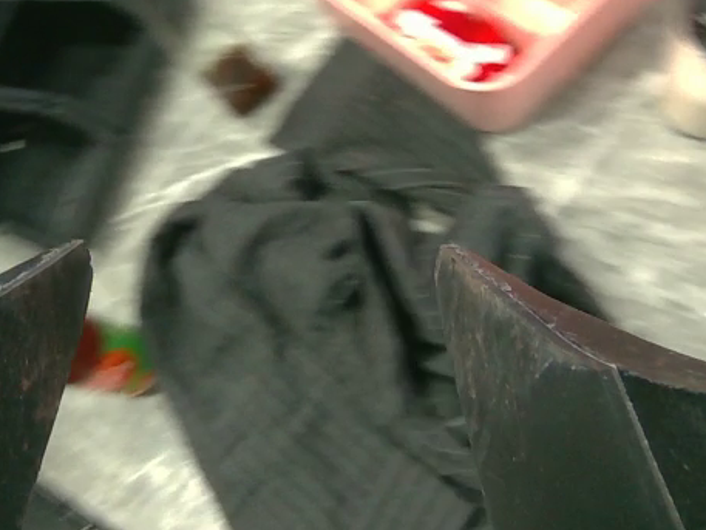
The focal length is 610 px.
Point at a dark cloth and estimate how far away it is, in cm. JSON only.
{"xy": [291, 317], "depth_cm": 42.5}
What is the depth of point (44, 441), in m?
0.123
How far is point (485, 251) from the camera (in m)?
0.314
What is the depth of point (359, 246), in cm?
33.1
